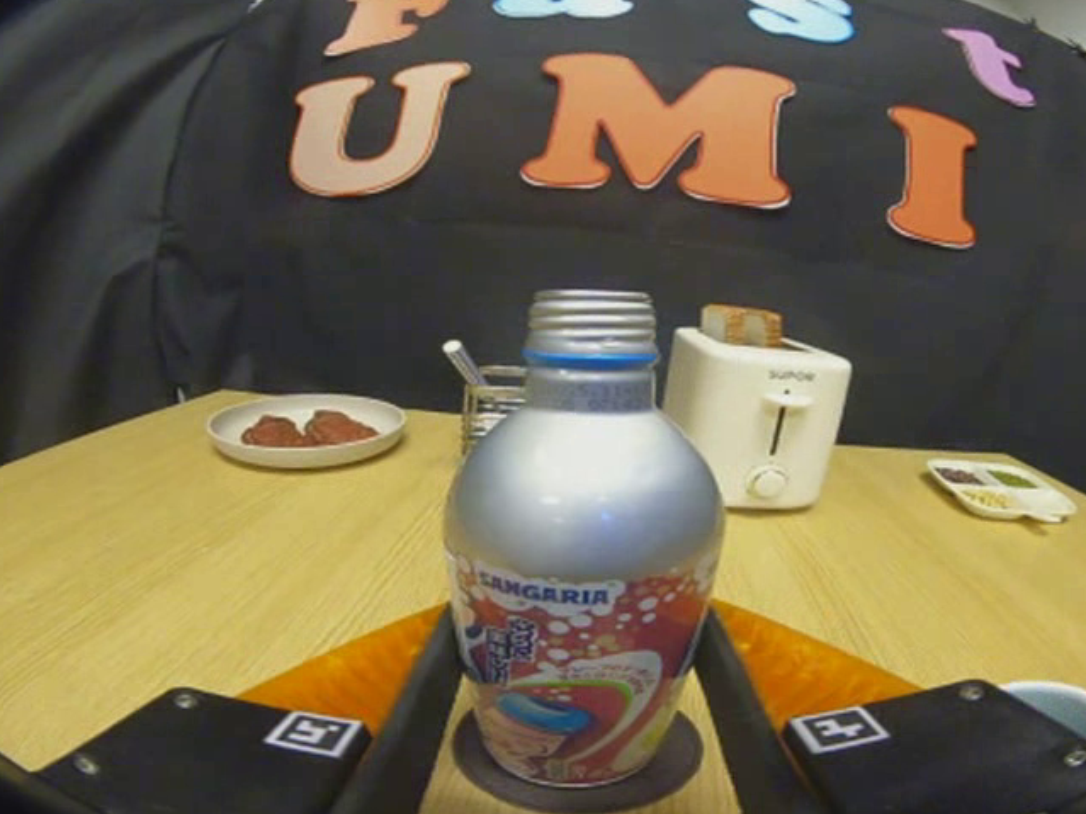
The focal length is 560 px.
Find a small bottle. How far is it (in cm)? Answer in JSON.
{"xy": [582, 519], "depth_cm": 9.9}
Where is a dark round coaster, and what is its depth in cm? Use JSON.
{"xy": [475, 760], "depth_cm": 15.2}
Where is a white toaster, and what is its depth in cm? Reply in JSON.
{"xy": [755, 400], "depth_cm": 37.6}
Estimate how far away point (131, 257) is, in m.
0.67
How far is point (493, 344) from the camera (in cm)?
71.1
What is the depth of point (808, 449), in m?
0.38
